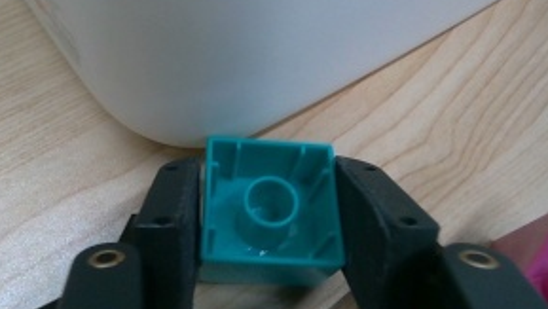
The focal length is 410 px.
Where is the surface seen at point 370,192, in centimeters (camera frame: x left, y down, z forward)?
(-1.8, 0.7, 8.1)

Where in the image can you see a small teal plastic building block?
[270,213]

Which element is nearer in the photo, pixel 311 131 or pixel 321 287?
pixel 321 287

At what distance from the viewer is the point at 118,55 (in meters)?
0.08

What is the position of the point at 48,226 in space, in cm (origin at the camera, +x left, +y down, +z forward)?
(6.1, 2.0, 10.4)

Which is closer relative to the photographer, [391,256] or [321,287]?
[391,256]

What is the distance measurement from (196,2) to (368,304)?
6.2cm

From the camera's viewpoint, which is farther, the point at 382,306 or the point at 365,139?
the point at 365,139

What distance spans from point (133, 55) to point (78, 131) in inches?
2.10

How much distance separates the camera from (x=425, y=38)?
15.0 cm

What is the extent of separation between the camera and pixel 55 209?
0.351 ft

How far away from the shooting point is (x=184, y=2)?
6.8 centimetres

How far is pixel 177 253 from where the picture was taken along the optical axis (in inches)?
2.69

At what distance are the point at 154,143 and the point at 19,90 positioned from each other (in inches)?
1.90

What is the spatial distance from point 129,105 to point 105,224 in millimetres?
35

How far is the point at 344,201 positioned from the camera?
90 millimetres

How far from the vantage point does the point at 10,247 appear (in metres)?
0.10

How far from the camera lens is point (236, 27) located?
2.97 inches
